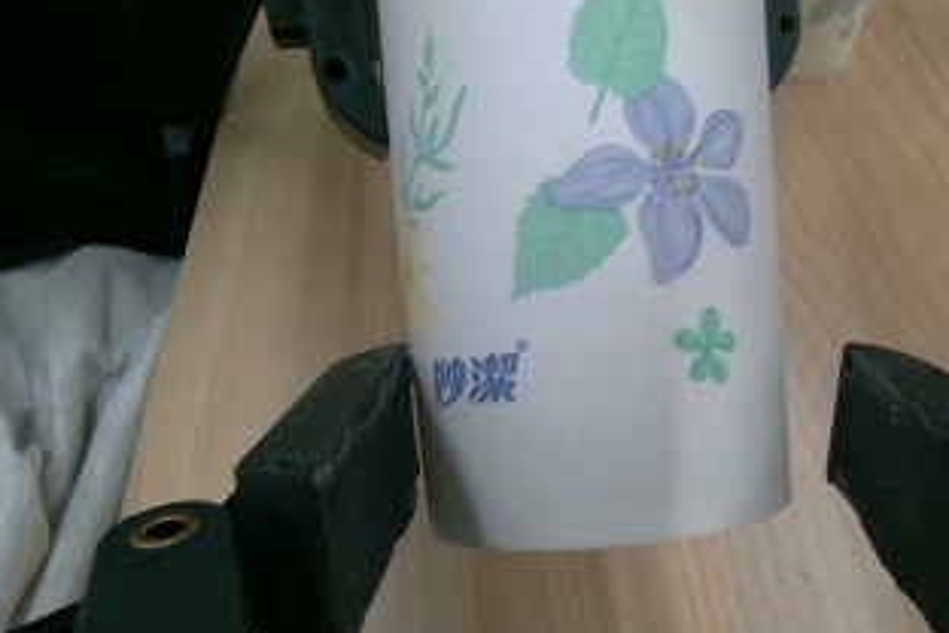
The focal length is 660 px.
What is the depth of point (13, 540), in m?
0.189
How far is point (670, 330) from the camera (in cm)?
8.9
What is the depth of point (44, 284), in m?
0.280
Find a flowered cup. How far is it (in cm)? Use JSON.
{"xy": [582, 138], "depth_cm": 7.4}
